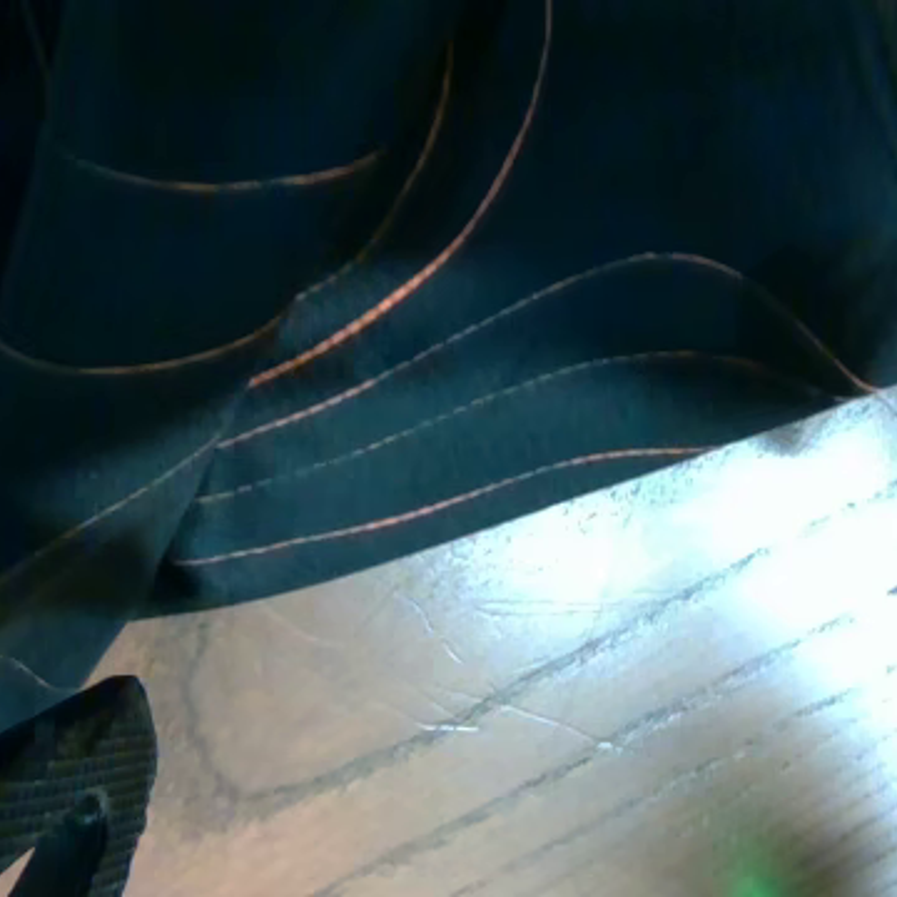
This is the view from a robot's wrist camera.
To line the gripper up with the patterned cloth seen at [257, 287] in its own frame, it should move 3 cm to the left and 5 cm up.
